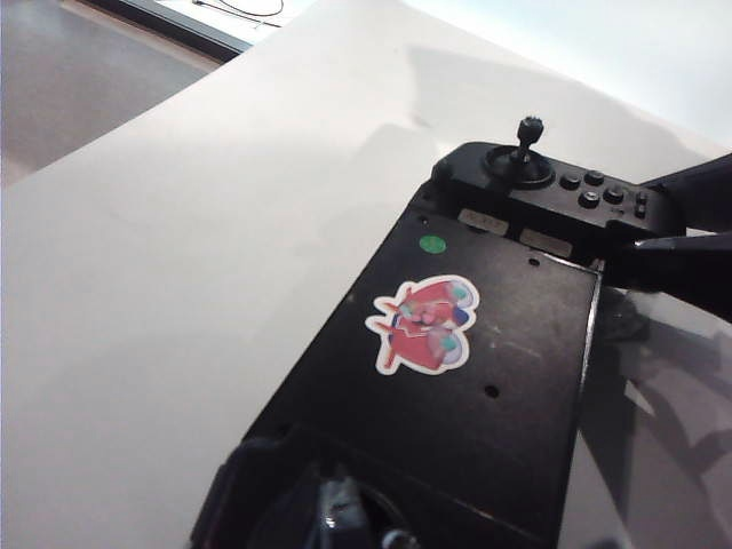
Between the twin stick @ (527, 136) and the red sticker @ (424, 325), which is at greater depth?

The twin stick.

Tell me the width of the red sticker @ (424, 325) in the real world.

About 3.4 cm.

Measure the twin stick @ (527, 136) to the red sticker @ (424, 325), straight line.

About 9.7 cm.

